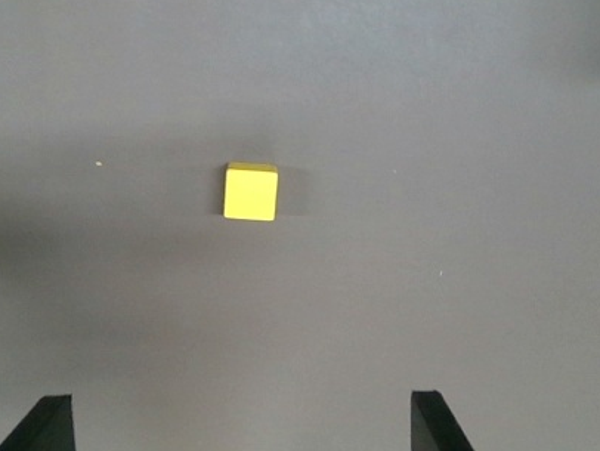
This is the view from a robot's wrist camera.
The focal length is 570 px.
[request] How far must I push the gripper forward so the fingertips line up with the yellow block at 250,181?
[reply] 39.9 centimetres along the approach axis.
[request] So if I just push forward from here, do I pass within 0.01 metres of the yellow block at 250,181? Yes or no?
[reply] no
